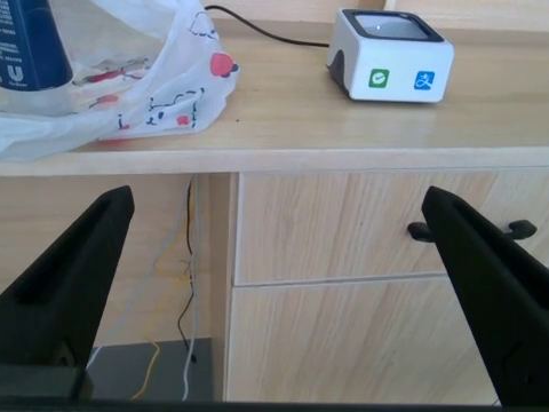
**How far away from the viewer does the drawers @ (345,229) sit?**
35.5 cm

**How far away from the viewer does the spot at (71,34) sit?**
40.7 cm

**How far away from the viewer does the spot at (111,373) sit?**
98.1 cm

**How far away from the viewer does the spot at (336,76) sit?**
41.0 cm

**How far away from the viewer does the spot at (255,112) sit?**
33.7 cm

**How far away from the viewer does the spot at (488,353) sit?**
9.7 cm

